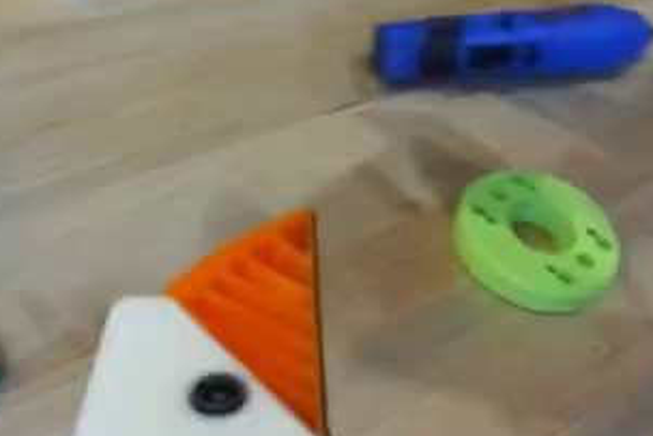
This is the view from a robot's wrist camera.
From the lens, the green disc is about 17.2 inches away.
The physical width of the green disc comes out to 3.4 inches.
